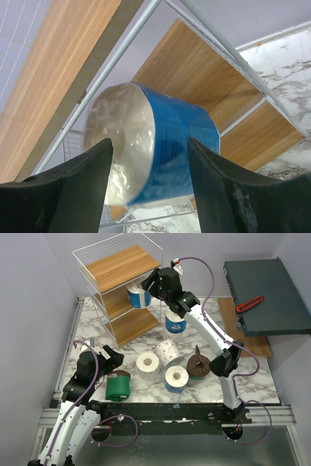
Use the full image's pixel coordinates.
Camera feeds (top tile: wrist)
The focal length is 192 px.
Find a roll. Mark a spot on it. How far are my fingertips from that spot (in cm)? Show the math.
Where the fingertips would meet: pixel (149, 142), depth ≈ 14.9 cm
Roll: pixel (160, 150), depth ≈ 13.9 cm
Ahead = object depth − fingertip depth = 13.9 − 14.9 = -1.0 cm
Right of the fingertips ≈ 0.9 cm
Down from the fingertips ≈ 0.4 cm
Total distance = √(ahead² + right² + down²) = √((-1.0)² + 0.9² + 0.4²) = 1.4 cm
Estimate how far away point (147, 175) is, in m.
0.133
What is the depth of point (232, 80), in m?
0.211
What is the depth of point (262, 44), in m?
0.452
